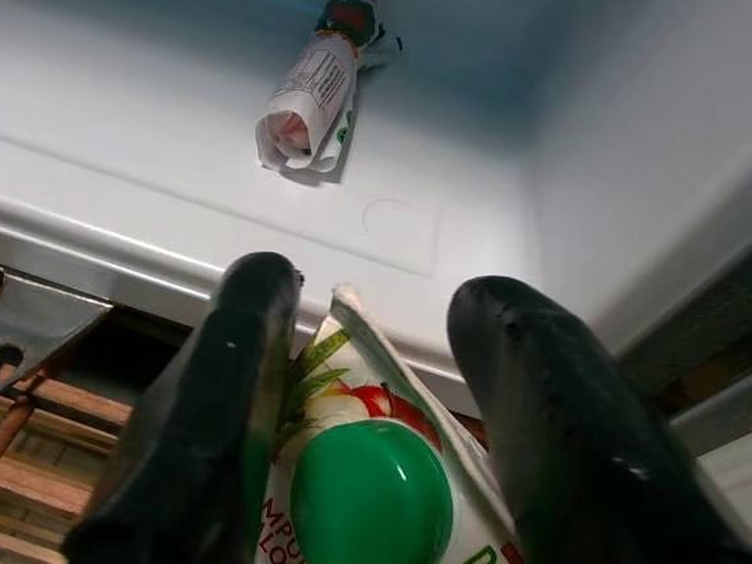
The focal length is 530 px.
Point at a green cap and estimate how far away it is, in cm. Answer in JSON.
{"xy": [370, 489], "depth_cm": 8.6}
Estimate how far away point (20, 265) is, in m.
0.186
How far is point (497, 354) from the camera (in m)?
0.081
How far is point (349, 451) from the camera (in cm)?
8.9
